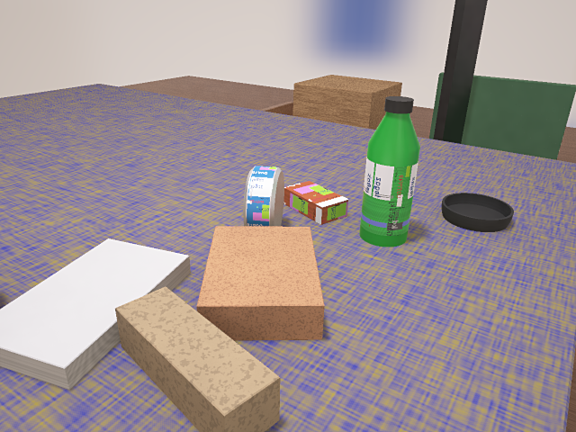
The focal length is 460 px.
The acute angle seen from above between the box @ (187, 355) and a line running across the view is 46 degrees.
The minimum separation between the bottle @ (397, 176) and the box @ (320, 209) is 3.7 centimeters.
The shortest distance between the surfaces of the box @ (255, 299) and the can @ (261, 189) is 0.7 centimeters.
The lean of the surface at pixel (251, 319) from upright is 0 degrees.
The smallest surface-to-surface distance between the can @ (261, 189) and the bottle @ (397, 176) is 9.7 centimeters.
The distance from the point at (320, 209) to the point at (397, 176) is 11.6 centimeters.
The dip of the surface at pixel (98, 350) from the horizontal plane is 90 degrees.
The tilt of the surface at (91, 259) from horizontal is 0 degrees.
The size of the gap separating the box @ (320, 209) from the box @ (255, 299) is 8.0 centimeters.
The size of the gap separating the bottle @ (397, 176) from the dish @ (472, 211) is 7.2 centimeters.
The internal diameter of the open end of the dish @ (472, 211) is 8.4 centimeters.
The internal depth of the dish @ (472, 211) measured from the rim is 1.5 centimeters.
